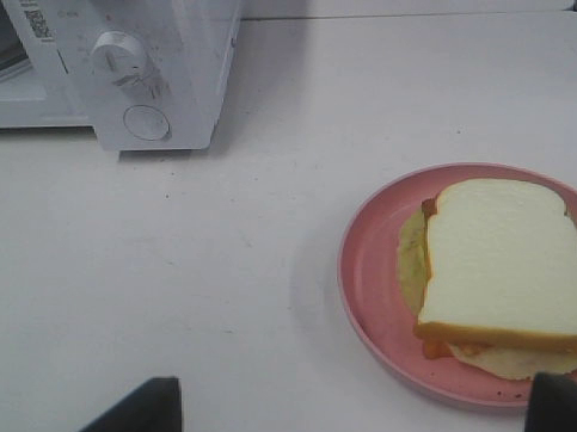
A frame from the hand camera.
The estimated depth of the microwave located at (134, 71) from the camera is 44.1 centimeters.
Between the pink plate located at (381, 319) and the round button located at (145, 122), the greater distance from the camera belongs to the round button.
The physical width of the round button located at (145, 122) comes out to 3.5 centimeters.
From where the picture was taken, the sandwich located at (511, 295) is about 37.0 centimeters away.
